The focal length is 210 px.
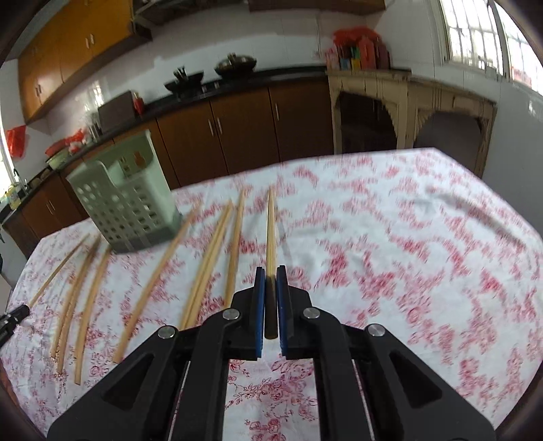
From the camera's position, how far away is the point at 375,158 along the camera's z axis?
1.236 feet

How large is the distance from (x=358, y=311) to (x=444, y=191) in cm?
28.0

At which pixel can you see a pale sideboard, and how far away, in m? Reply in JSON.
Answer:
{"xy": [407, 91], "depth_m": 0.495}

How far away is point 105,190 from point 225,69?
141.3cm

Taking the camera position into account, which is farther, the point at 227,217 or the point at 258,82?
the point at 258,82

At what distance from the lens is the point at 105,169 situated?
18.0 centimetres

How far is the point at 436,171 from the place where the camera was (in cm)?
31.7

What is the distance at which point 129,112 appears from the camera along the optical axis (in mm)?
1389

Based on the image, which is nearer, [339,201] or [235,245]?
[235,245]

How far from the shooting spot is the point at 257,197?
1.046 ft

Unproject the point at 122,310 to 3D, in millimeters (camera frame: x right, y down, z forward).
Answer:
(-173, 106, 182)

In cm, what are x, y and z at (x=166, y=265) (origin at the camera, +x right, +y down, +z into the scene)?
(-12.9, 5.6, 23.3)

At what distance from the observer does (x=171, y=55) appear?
1230 millimetres

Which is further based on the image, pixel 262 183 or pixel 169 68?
pixel 169 68

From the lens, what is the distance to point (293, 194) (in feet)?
1.03

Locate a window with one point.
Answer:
(475, 37)

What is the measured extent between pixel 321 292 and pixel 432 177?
321 mm

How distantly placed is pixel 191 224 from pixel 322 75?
1330 millimetres

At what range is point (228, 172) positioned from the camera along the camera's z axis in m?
1.46
